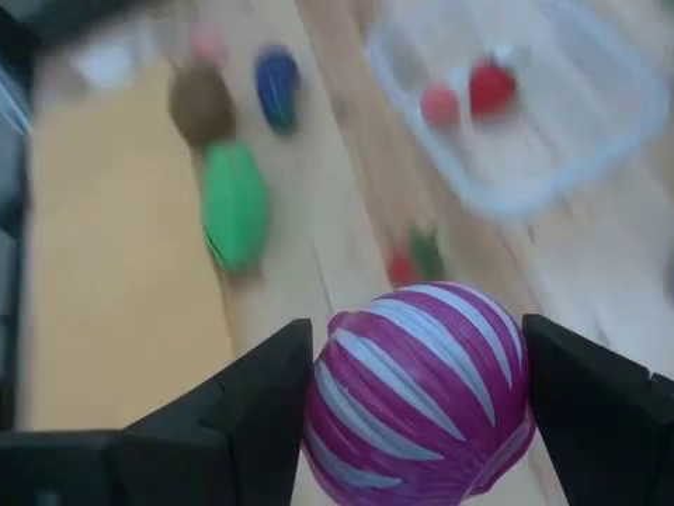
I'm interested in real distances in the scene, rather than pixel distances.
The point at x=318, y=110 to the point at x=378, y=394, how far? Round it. Approximately 13 inches.
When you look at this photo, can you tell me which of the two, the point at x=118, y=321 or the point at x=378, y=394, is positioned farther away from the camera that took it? The point at x=118, y=321.
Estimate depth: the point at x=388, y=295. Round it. Approximately 4 inches.
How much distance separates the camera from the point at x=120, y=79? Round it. Approximately 20 inches.
